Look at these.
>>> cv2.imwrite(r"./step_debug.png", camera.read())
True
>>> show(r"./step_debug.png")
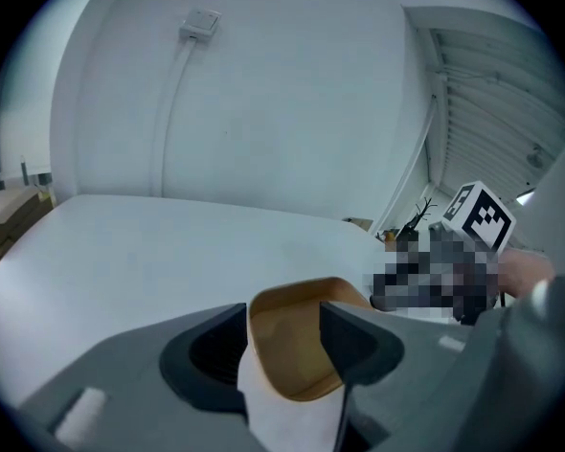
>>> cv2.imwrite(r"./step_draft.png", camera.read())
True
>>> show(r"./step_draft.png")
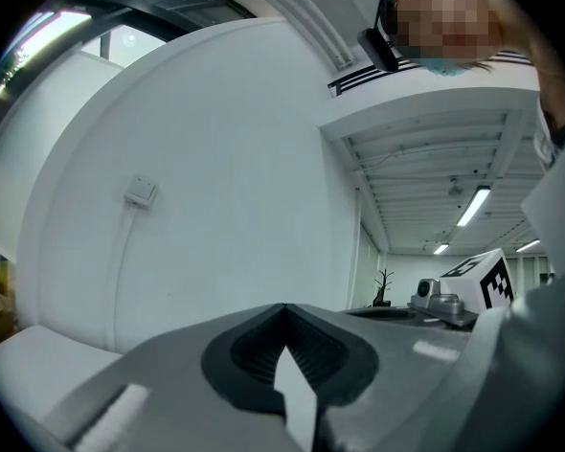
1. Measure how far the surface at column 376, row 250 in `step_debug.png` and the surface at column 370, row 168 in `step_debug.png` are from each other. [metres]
0.602 m
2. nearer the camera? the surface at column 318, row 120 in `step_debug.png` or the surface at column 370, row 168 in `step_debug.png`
the surface at column 318, row 120 in `step_debug.png`
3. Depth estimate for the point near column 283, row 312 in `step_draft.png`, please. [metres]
0.098 m
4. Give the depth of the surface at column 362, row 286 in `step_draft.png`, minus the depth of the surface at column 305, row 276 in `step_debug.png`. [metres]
2.374 m
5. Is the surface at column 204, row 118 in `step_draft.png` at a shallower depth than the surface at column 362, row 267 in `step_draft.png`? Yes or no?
yes
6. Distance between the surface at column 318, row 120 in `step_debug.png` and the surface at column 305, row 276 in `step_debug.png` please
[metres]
0.557 m
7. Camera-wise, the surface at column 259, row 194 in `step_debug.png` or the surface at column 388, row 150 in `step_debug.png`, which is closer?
the surface at column 259, row 194 in `step_debug.png`
